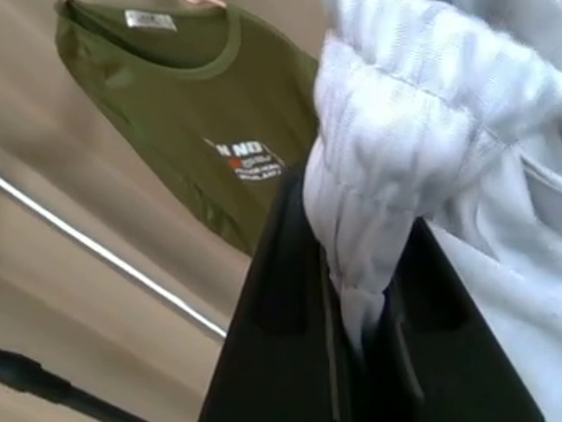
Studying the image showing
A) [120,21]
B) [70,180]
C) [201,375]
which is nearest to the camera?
[120,21]

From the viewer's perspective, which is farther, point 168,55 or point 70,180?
point 70,180

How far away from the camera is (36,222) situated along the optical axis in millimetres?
720

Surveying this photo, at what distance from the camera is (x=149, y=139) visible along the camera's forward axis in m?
0.58

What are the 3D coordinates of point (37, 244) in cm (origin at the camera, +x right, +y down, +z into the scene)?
(-33.1, 4.6, 72.9)

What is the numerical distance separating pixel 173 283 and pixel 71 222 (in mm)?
214

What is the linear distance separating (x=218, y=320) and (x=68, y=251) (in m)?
0.32

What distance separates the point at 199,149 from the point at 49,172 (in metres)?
0.27

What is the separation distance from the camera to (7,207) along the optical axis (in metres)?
0.69

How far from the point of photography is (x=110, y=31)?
460 mm

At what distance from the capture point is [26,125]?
0.68 metres

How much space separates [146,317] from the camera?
2.863ft

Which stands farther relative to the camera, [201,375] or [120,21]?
[201,375]

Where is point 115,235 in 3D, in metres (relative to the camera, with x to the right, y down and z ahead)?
(-0.247, 0.036, 0.799)

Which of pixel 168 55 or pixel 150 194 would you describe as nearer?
pixel 168 55

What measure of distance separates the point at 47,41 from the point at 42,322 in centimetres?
39.6

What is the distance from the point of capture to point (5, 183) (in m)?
0.67

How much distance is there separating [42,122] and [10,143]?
4.8 centimetres

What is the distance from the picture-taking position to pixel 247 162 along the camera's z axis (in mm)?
568

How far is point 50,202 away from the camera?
726 mm

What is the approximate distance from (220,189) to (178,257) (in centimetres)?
28.8

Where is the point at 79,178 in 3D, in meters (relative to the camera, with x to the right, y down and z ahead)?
(-0.279, -0.045, 0.742)

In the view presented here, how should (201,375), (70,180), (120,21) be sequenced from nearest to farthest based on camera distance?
(120,21) < (70,180) < (201,375)
